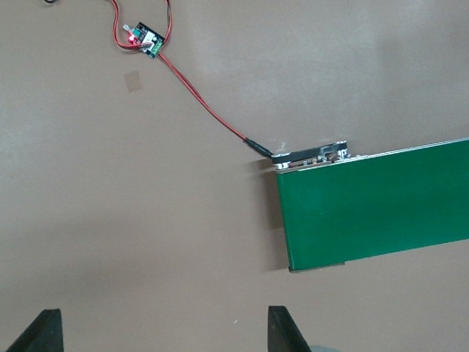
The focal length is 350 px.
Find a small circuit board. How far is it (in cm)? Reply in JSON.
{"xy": [143, 35], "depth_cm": 53.3}
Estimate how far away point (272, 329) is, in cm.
14.3
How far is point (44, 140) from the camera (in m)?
0.561
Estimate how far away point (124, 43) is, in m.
0.541
